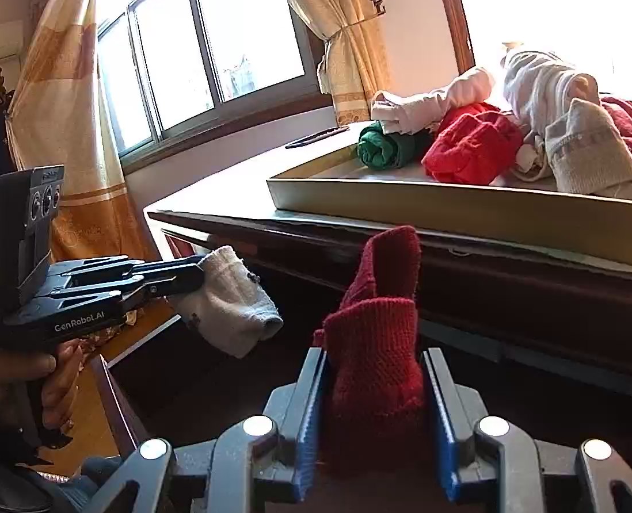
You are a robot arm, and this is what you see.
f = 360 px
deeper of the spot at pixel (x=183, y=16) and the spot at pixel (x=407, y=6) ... The spot at pixel (x=183, y=16)
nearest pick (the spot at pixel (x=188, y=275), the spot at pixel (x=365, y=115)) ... The spot at pixel (x=188, y=275)
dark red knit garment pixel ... (x=377, y=331)
